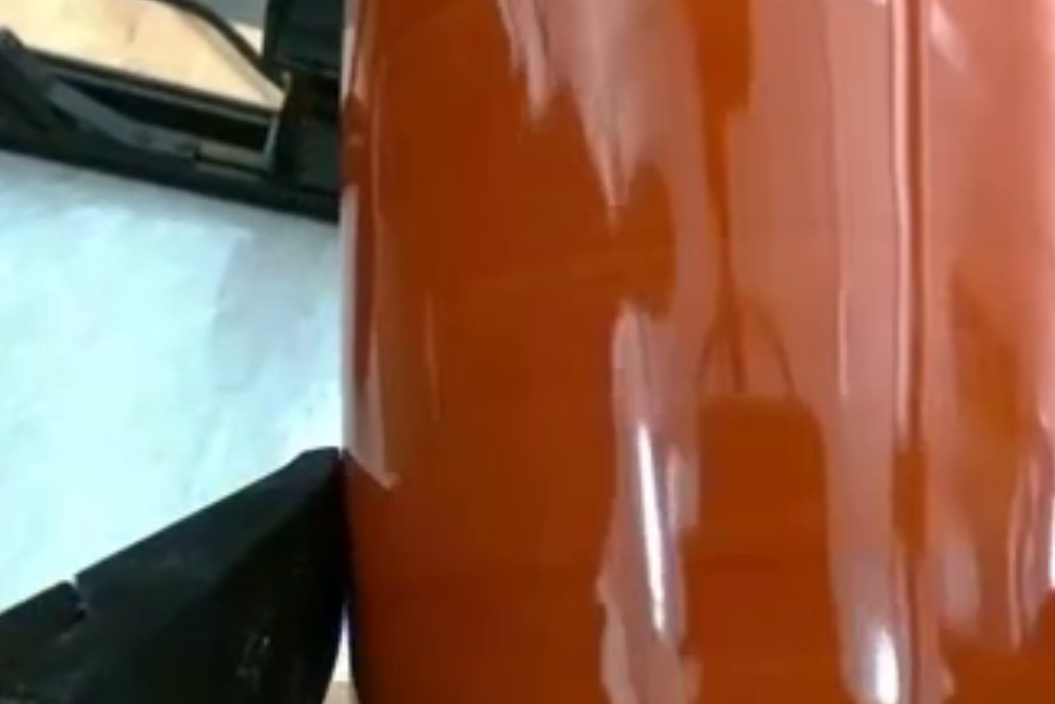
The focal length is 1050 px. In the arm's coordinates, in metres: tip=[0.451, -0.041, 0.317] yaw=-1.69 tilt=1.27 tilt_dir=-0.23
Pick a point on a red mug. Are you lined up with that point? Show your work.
Red mug: pixel (760, 275)
Spot straight below the gripper: (731, 486)
Error right in the image ~ -0.014 m (measured in the arm's xy plane; from this camera angle, the point appears right of the landing spot)
Error up in the image ~ -0.015 m (measured in the arm's xy plane; from this camera angle, the point appears above the landing spot)
Image right, in the arm's axes = (cos(yaw), sin(yaw)) = (cos(-1.69), sin(-1.69)) = (-0.119, -0.993)
Image up, in the arm's axes = (-sin(yaw), cos(yaw)) = (0.993, -0.119)
Move = error right * image right + error up * image up = -0.014 * (-0.119, -0.993) + (-0.015) * (0.993, -0.119) = (-0.013, 0.016) m
New position = tip + move = (0.451, -0.041) + (-0.013, 0.016) = (0.438, -0.025) m
Distance to move = sqrt((-0.013)**2 + 0.016**2) = 0.021 m
Lined up (within 0.02 m)? 0.021 >= 0.02, so no
